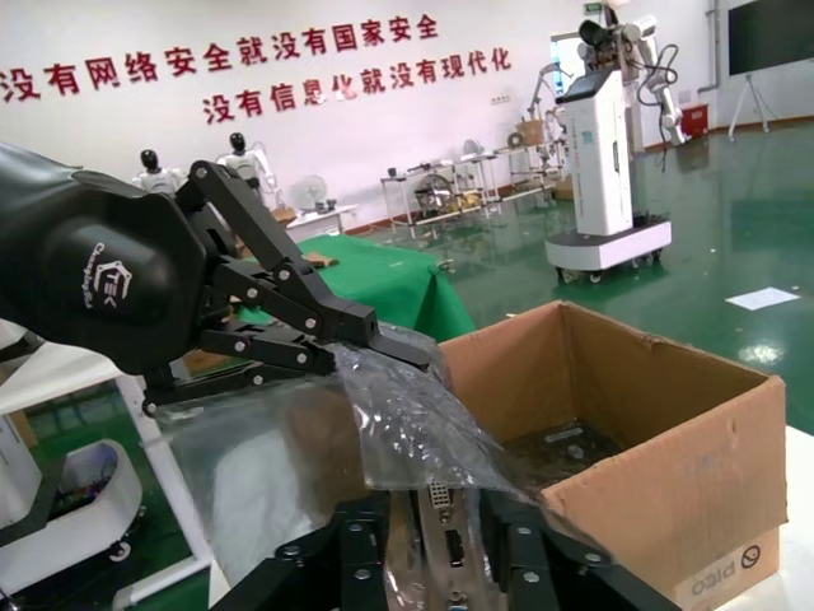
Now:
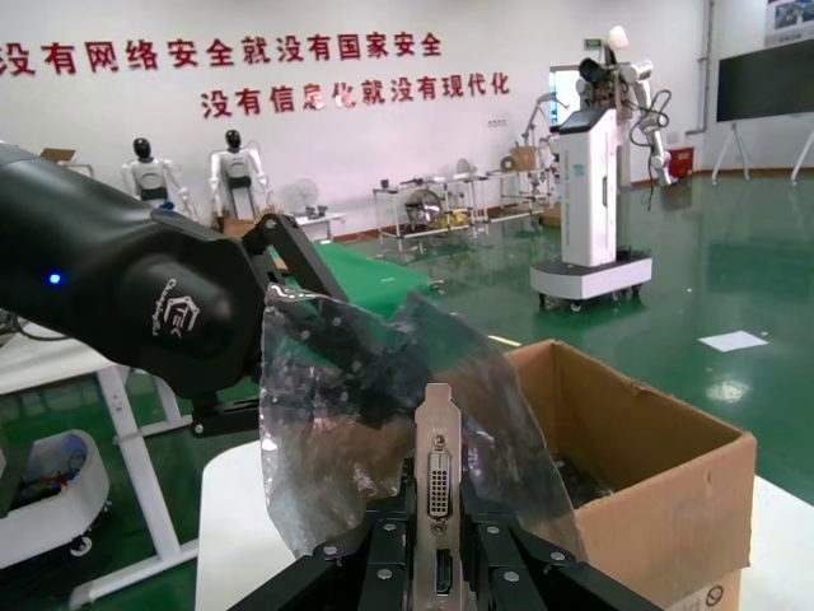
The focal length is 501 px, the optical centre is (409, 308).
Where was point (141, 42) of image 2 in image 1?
[139, 54]
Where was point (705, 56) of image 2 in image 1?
[712, 8]
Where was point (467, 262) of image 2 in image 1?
[482, 244]
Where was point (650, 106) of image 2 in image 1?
[657, 63]
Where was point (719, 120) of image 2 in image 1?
[732, 73]
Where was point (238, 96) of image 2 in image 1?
[239, 98]
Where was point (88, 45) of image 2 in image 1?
[88, 63]
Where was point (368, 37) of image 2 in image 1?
[362, 26]
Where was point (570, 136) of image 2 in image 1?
[575, 103]
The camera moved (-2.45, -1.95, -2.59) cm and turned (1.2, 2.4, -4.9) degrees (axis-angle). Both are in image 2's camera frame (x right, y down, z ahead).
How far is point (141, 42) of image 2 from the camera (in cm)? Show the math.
Match in image 1: (139, 54)
Lens distortion: small
Without the rotation = (139, 54) rotated by (-1.2, -2.4, 4.9) degrees = (137, 38)
Shift in x = 137 - 141 = -4 px, too small to triangulate
Depth ~ 477.0 cm
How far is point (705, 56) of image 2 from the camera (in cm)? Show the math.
Match in image 1: (712, 8)
Lens distortion: small
Without the rotation = (712, 8) rotated by (-1.2, -2.4, 4.9) degrees = (704, 54)
Shift in y = 54 - 56 = -2 px, too small to triangulate
Depth ~ 676.0 cm
